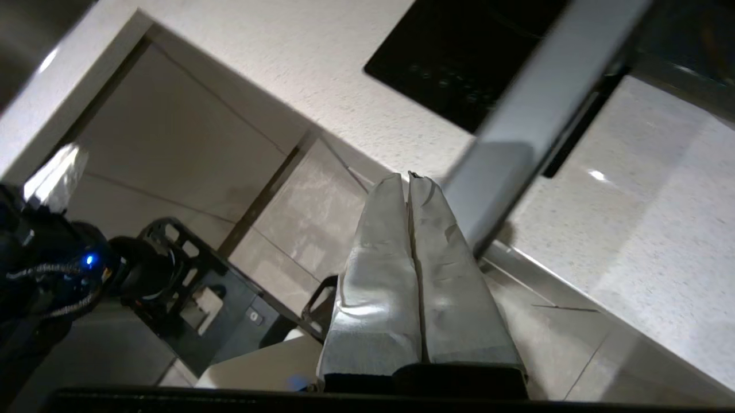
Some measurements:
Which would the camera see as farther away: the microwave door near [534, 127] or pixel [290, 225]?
pixel [290, 225]
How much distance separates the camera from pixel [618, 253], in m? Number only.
0.410
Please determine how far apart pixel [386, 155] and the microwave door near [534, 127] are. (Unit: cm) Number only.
31.7
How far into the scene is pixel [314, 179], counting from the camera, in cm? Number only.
134.2
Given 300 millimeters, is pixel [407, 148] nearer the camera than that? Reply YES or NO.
NO
